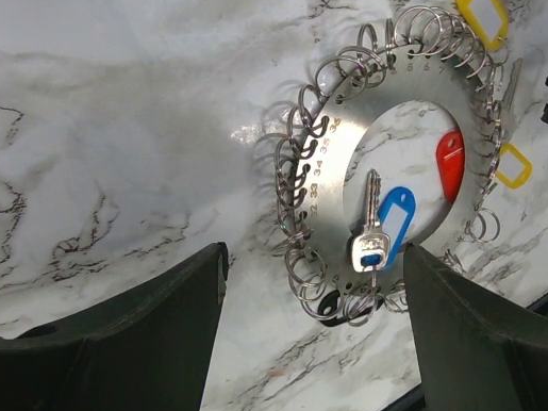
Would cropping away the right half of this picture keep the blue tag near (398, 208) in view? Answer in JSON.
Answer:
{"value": "no"}
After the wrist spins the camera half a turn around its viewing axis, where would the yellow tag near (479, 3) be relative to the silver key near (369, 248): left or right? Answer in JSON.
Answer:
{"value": "left"}
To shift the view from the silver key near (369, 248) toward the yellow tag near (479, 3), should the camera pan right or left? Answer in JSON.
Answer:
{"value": "right"}
